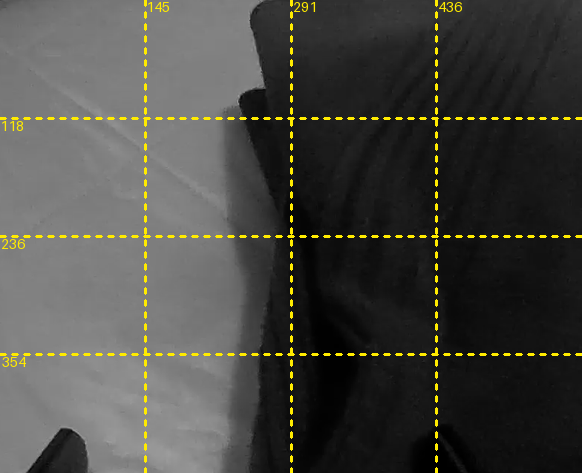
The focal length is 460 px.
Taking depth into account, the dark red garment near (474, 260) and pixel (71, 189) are 8in apart.
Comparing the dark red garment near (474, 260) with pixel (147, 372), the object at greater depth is pixel (147, 372).
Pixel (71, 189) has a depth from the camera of 9in.
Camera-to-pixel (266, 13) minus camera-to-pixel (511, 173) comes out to 3in.
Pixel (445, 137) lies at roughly 6in from the camera.
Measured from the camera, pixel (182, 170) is 9in away.
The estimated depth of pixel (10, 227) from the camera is 9in.
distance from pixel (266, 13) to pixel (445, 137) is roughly 5in
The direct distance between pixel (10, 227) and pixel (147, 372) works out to 5in.
